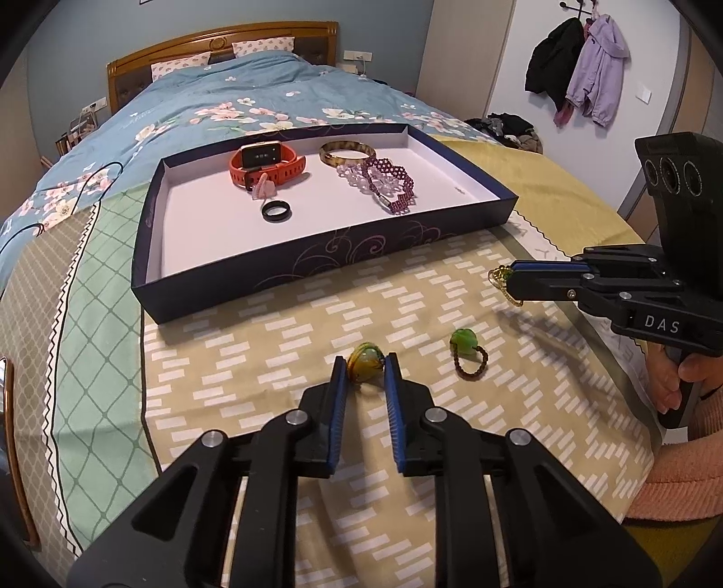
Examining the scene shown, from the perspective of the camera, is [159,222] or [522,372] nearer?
[522,372]

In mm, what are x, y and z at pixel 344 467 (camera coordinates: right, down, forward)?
(-9, 74, 100)

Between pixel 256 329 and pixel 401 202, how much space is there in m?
0.158

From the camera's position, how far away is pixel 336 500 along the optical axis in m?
0.090

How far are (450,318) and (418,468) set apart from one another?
10.7 centimetres

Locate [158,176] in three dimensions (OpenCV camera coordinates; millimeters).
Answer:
(-187, -105, 185)

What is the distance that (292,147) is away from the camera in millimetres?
265

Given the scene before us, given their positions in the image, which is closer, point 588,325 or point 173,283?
point 173,283

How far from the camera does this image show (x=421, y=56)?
6.096ft

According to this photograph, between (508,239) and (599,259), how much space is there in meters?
0.102

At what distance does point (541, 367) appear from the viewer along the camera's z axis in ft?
0.468

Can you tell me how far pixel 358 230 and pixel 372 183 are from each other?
8.9 centimetres

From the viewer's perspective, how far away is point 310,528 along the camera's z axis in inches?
3.16

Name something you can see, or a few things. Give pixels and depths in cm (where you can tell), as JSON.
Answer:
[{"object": "yellow-green bead ring", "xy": [363, 365]}, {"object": "bangle", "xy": [347, 153]}, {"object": "dark box tray", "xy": [289, 266], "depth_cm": 15.1}, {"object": "black ring", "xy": [277, 211]}, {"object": "blue floral duvet", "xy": [252, 104], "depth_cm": 65.6}, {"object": "patterned blanket", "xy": [271, 406], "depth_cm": 11.3}]

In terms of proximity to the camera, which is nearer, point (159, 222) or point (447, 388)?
point (447, 388)

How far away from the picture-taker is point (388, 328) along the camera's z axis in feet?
0.491

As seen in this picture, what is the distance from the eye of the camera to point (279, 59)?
124.2cm

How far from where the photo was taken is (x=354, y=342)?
0.141 m
